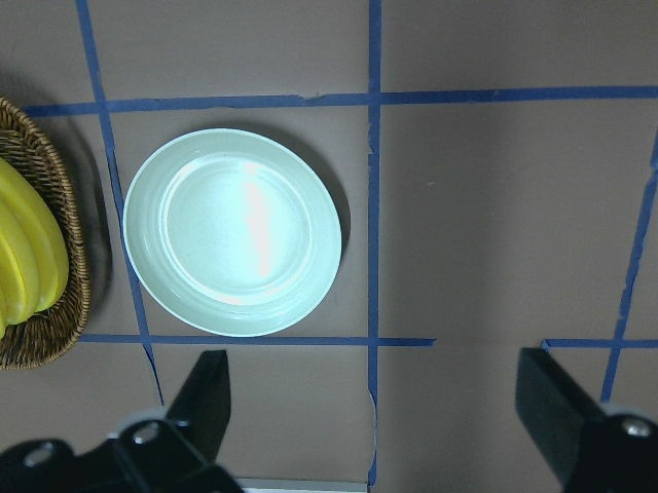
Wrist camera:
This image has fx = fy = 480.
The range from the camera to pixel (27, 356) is 484 mm.
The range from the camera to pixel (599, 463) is 85 mm.
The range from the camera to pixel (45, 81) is 417 mm.
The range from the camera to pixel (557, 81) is 389 mm.
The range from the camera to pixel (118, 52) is 405 mm.
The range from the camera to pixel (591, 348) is 473 mm.
